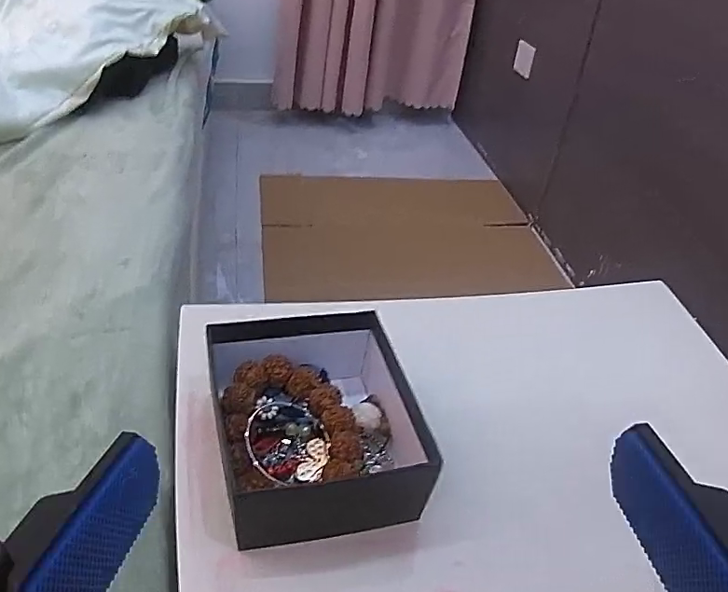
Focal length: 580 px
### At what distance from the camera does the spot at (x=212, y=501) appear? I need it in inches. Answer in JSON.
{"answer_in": 11.8}

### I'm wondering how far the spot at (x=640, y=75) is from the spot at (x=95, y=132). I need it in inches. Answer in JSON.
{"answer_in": 38.4}

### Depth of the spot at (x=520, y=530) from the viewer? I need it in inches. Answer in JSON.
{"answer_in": 12.2}

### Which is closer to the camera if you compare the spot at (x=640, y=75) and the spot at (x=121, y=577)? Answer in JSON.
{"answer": "spot at (x=121, y=577)"}

